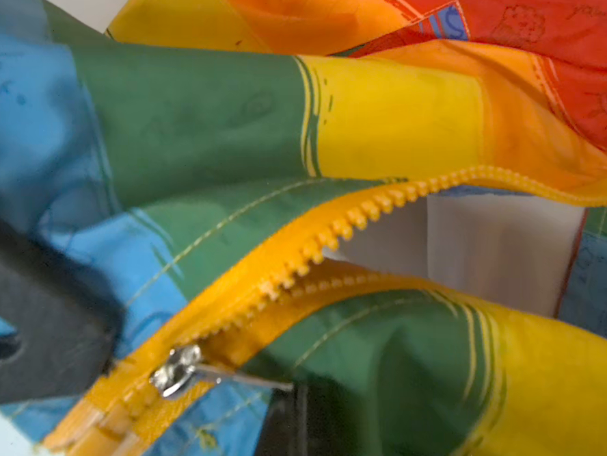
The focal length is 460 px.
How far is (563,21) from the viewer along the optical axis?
0.567 feet

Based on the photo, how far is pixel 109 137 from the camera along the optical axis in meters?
0.093

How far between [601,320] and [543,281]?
0.023m

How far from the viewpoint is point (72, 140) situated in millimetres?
91

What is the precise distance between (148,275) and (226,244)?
1.6 cm

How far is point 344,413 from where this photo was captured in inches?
3.51

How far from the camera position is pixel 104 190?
0.093 meters

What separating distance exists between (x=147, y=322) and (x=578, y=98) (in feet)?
0.575

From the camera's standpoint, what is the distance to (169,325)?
0.087 m

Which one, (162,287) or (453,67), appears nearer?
(162,287)

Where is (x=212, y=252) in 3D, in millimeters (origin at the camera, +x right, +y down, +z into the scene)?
(-16, 4, 84)

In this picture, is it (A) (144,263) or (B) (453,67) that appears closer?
(A) (144,263)

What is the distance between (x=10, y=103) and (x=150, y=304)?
0.152 feet

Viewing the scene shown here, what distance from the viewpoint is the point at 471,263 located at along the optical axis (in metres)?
0.200

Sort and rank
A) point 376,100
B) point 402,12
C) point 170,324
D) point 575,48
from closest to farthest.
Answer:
point 170,324, point 376,100, point 575,48, point 402,12

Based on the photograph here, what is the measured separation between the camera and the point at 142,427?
0.301ft

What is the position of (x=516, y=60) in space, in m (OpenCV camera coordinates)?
(0.087, -0.064, 0.181)

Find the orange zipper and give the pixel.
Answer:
(405, 192)
